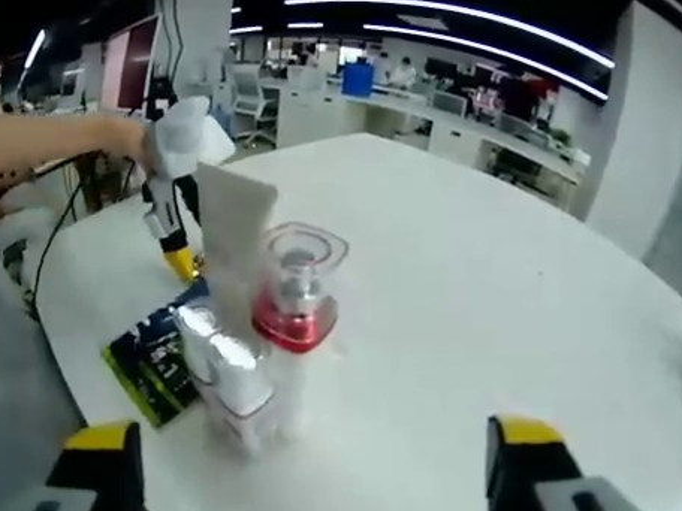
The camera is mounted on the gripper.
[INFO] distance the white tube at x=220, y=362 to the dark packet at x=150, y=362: 17 centimetres
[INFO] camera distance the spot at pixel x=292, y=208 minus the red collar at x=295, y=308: 39 centimetres
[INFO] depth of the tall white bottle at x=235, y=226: 15 centimetres
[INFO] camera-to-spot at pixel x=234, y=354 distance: 13 centimetres
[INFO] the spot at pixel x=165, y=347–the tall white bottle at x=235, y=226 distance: 18 centimetres
